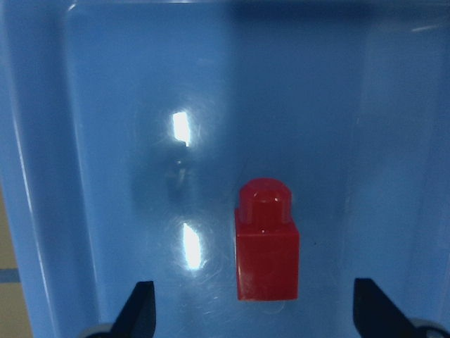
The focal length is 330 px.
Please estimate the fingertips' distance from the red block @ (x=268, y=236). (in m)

0.027 metres.

